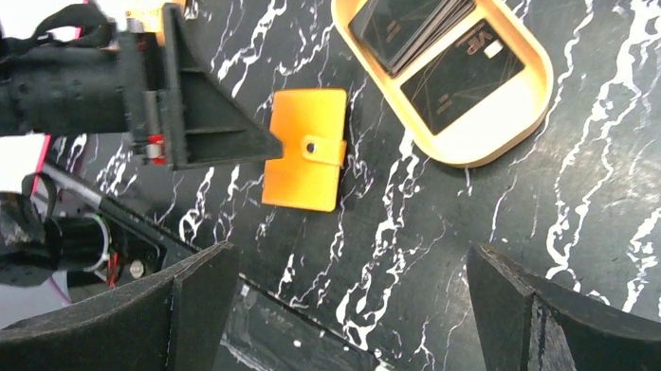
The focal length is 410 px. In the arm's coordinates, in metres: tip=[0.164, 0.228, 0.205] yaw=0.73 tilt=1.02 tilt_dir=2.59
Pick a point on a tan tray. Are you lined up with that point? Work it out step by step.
Tan tray: at (503, 119)
Spot straight below the gripper: (462, 243)
Error right in the image ~ 0.035 m
Error up in the image ~ 0.092 m
Image right, in the arm's axes = (cos(yaw), sin(yaw)) = (cos(0.73), sin(0.73)) = (0.745, 0.667)
Image up, in the arm's axes = (-sin(yaw), cos(yaw)) = (-0.667, 0.745)
Move = error right * image right + error up * image up = 0.035 * (0.745, 0.667) + 0.092 * (-0.667, 0.745) = (-0.035, 0.092) m
New position = tip + move = (0.164, 0.228) + (-0.035, 0.092) = (0.129, 0.320) m
Length of the move = sqrt((-0.035)**2 + 0.092**2) = 0.098 m
Lined up (within 0.02 m)? 0.098 >= 0.02, so no
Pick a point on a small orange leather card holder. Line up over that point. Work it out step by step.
Small orange leather card holder: at (307, 119)
Spot straight below the gripper: (462, 243)
Error right in the image ~ -0.126 m
Error up in the image ~ 0.108 m
Image right, in the arm's axes = (cos(yaw), sin(yaw)) = (cos(0.73), sin(0.73)) = (0.745, 0.667)
Image up, in the arm's axes = (-sin(yaw), cos(yaw)) = (-0.667, 0.745)
Move = error right * image right + error up * image up = -0.126 * (0.745, 0.667) + 0.108 * (-0.667, 0.745) = (-0.166, -0.004) m
New position = tip + move = (0.164, 0.228) + (-0.166, -0.004) = (-0.002, 0.224) m
Length of the move = sqrt((-0.166)**2 + (-0.004)**2) = 0.166 m
Lined up to begin with (within 0.02 m)? 0.166 >= 0.02, so no
